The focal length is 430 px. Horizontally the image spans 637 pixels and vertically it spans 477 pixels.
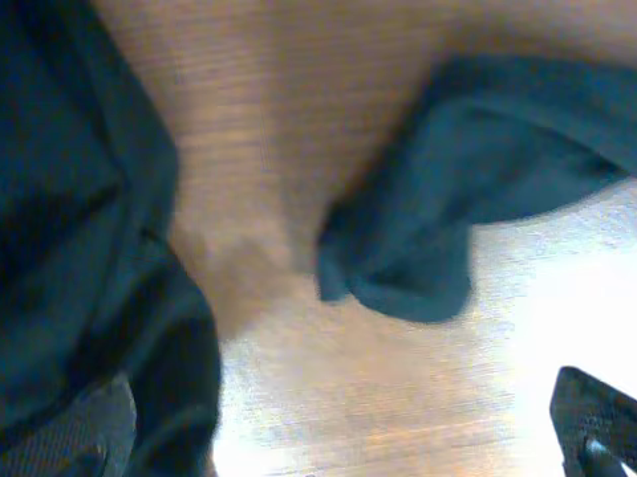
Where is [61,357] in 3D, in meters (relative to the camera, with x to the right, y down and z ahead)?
(-0.098, 0.046, 0.171)

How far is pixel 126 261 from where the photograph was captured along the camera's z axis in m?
0.18

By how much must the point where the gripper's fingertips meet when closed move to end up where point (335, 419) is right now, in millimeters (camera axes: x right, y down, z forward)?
(4, 63, 134)

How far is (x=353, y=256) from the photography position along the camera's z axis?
18.8cm

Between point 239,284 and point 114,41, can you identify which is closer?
point 114,41

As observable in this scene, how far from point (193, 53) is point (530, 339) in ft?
0.67

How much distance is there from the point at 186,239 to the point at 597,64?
0.19m

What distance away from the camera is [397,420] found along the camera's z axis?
227 millimetres

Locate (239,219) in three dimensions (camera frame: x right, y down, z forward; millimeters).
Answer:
(-36, -9, 199)

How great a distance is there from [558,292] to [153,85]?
0.21 meters

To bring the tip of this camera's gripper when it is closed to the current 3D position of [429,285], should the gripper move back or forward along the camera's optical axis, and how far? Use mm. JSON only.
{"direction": "forward", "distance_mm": 95}

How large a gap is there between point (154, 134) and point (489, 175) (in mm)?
140

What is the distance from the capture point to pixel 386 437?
0.23 meters

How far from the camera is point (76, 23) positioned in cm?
16.6

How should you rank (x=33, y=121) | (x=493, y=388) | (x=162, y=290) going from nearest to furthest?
(x=33, y=121), (x=162, y=290), (x=493, y=388)

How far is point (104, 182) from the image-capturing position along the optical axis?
170 millimetres

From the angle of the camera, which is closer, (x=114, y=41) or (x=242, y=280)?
(x=114, y=41)

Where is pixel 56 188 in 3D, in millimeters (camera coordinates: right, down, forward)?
(-101, -19, 172)

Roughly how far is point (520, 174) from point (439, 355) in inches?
3.83

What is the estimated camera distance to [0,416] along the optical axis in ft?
0.52

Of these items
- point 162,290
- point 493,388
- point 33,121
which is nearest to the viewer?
point 33,121

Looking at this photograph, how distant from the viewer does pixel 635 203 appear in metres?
0.18

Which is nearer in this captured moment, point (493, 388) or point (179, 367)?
point (179, 367)

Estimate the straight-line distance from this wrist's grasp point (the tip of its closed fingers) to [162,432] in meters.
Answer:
0.11

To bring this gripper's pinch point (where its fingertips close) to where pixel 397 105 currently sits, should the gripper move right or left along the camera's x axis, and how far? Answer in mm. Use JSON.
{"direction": "right", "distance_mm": 28}

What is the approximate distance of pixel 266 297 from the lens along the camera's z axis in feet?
0.69

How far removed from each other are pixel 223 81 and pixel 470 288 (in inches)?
5.63
